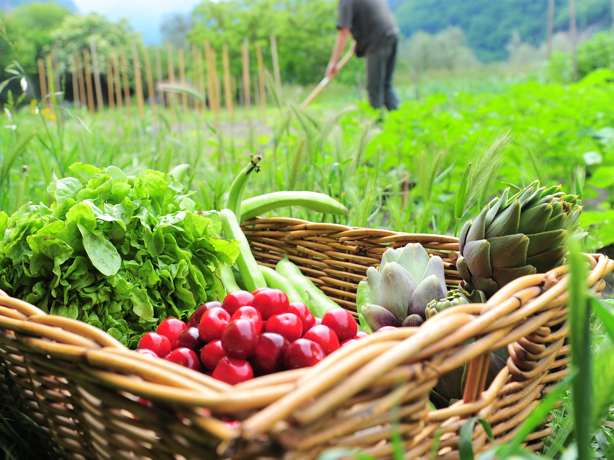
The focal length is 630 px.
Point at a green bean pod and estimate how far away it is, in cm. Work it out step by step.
Position in the image: (289, 200)
Endpoints: (241, 204), (345, 206)
Apparent size = √((345 − 241)² + (206 − 204)²) = 104 px
Physical size ≈ 11.3 cm
Distance from the camera = focal length × physical size / apparent size = 630 × 11.3 / 104 = 68.5 cm
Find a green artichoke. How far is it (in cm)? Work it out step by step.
Position in the image: (516, 237)
Endpoints: (460, 275), (575, 196)
Apparent size = √((575 − 460)² + (275 − 196)²) = 140 px
Physical size ≈ 10.3 cm
Distance from the camera = focal length × physical size / apparent size = 630 × 10.3 / 140 = 46.4 cm
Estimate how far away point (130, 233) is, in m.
0.516
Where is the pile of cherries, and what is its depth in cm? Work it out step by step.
Position in the image: (249, 335)
Endpoints: (138, 345), (365, 333)
Apparent size = √((365 − 138)² + (345 − 333)²) = 227 px
Physical size ≈ 15.4 cm
Distance from the camera = focal length × physical size / apparent size = 630 × 15.4 / 227 = 42.7 cm
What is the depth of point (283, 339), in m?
0.413
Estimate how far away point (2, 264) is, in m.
0.509
